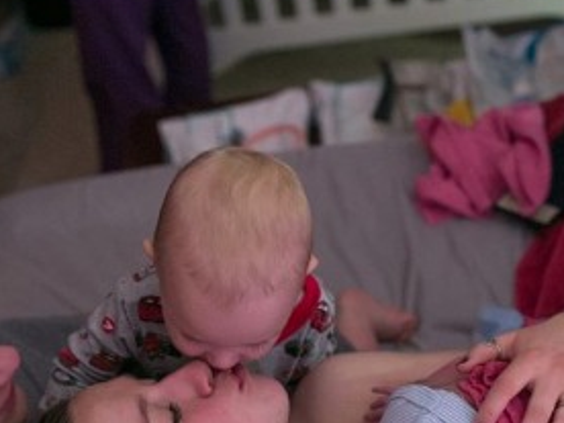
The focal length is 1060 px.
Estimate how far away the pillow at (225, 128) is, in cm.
216.4
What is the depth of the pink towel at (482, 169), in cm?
172.6
